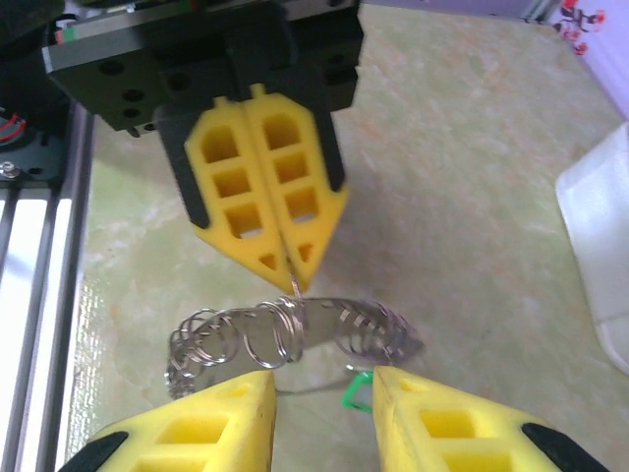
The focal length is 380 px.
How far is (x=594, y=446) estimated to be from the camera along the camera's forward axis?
1.044 feet

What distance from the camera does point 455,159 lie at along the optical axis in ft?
1.472

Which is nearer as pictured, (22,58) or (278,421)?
(278,421)

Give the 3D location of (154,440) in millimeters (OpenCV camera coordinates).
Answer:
(-27, 33, 62)

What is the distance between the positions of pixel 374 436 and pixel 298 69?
0.266m

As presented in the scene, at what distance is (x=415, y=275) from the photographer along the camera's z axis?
14.17 inches

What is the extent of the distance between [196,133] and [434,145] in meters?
0.389

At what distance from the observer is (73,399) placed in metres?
0.255

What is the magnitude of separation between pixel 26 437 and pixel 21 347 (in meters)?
0.059

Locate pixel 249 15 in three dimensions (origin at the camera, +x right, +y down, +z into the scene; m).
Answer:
(-0.020, -0.066, 0.113)

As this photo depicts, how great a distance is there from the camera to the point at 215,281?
0.315m

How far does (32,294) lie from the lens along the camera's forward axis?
282mm

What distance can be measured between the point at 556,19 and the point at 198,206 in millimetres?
851

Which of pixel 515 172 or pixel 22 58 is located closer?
pixel 22 58

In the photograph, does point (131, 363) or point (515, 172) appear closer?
point (131, 363)

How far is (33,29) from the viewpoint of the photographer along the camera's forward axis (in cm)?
28.6

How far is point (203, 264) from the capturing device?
0.320m
